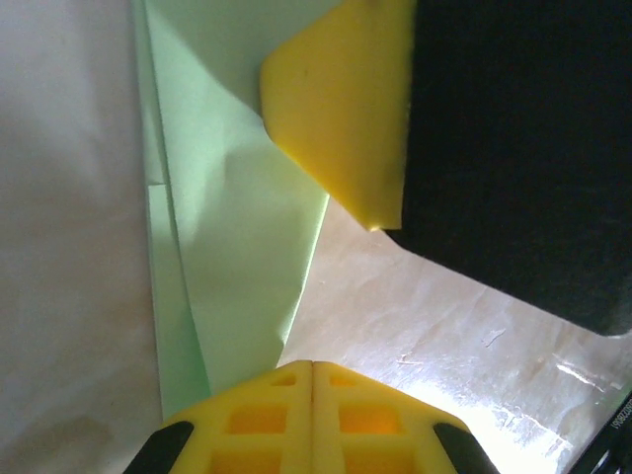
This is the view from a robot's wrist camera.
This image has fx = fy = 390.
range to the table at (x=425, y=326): 13.5 centimeters
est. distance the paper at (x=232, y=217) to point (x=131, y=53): 3.5 centimeters
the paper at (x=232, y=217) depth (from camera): 8.3 centimeters
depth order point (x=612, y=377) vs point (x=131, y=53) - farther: point (x=612, y=377)
